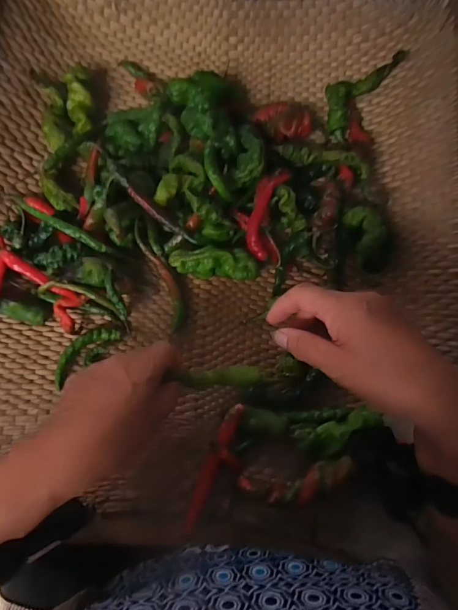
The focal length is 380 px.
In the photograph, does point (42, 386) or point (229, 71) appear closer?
point (42, 386)

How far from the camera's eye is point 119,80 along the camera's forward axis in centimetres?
48.1

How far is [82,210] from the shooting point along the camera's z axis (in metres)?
0.402

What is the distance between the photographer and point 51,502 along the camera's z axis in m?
0.222

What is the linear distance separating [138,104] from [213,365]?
1.143ft

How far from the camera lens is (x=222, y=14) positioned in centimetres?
44.6

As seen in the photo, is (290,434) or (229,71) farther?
(229,71)

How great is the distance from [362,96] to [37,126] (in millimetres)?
401

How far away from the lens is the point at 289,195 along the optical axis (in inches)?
15.95

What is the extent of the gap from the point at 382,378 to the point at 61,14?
54.7cm

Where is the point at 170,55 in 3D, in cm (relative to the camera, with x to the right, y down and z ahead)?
(-7.7, -32.9, 49.3)

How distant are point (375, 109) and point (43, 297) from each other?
1.479ft

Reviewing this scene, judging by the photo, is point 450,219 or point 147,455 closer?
point 147,455

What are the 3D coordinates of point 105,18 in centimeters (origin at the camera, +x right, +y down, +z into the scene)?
(-15.4, -35.6, 46.6)

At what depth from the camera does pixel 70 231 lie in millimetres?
379

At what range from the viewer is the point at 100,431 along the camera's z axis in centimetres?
23.7

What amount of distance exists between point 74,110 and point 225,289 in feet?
0.915

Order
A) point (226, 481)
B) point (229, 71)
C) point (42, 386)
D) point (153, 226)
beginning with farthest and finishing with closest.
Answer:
point (229, 71) > point (153, 226) > point (42, 386) > point (226, 481)

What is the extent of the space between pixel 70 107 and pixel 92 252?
191 mm

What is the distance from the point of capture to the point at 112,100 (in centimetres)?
47.8

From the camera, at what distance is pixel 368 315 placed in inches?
9.70

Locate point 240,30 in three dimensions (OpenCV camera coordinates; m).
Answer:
(0.015, -0.337, 0.459)

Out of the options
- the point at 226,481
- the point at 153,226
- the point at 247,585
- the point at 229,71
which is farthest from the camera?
the point at 229,71
